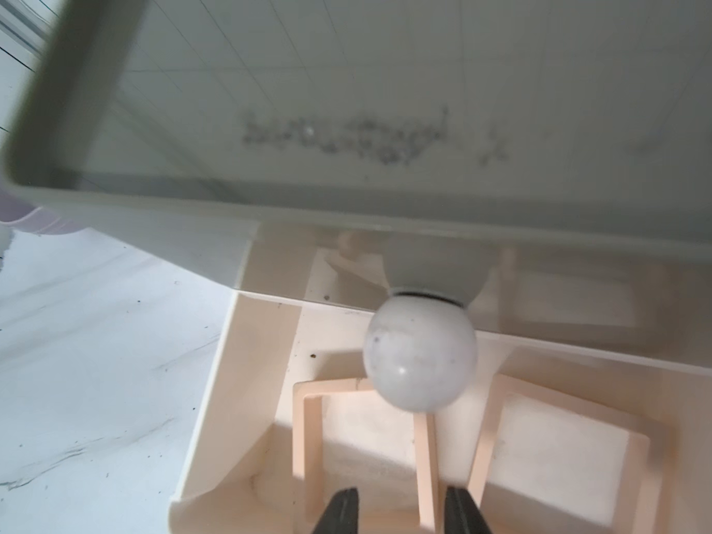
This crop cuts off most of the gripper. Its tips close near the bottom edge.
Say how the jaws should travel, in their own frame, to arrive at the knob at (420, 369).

0.4 cm right, 4.4 cm up and 0.1 cm back to get there.

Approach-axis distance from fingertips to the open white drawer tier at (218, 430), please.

Roughly 5.8 cm.

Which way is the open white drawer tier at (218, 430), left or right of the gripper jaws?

I'm going with left.

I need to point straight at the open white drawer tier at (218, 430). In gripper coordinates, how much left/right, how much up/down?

The in-plane displacement from the gripper axis to the open white drawer tier at (218, 430) amounts to 8.6 cm left and 3.1 cm down.

